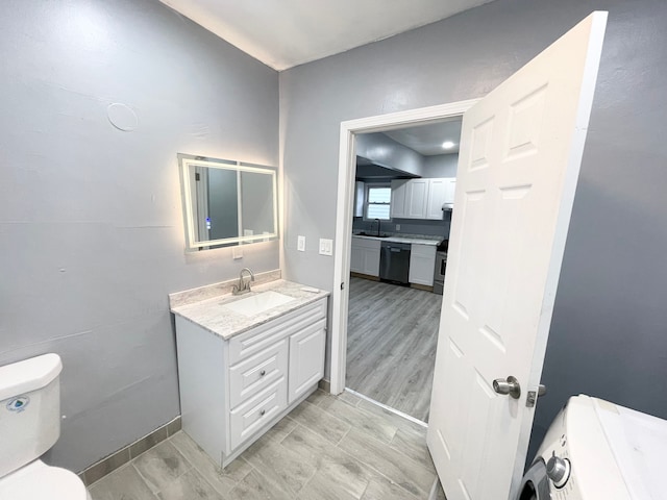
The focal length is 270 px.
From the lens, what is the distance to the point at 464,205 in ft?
4.40

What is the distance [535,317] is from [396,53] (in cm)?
160

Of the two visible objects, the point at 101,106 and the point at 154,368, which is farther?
the point at 154,368

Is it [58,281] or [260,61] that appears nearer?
[58,281]

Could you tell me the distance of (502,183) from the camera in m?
1.01

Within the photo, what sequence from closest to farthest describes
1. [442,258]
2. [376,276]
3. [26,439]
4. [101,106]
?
[26,439] < [101,106] < [442,258] < [376,276]

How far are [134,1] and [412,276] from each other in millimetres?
4628

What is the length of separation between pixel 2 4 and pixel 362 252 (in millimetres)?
4864

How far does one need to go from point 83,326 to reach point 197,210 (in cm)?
80

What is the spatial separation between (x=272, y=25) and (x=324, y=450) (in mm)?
2547

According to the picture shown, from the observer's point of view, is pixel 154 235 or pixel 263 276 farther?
pixel 263 276

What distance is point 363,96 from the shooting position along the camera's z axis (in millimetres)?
1736

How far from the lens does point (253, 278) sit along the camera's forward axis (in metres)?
2.05

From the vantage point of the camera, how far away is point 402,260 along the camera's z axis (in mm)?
4938

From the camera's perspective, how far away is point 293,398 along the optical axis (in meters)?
1.85

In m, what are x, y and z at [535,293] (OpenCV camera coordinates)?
(0.62, 0.13, 0.82)

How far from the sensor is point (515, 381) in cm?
89

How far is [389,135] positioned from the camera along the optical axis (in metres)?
3.79

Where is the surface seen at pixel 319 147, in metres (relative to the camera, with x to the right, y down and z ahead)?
(-0.10, -0.75, 1.95)

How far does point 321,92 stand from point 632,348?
2.19 meters

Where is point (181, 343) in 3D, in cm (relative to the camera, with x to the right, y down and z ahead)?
(-91, 56, 161)

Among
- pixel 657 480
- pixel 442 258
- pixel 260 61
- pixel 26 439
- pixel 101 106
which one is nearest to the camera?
pixel 657 480

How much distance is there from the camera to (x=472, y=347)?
118 centimetres
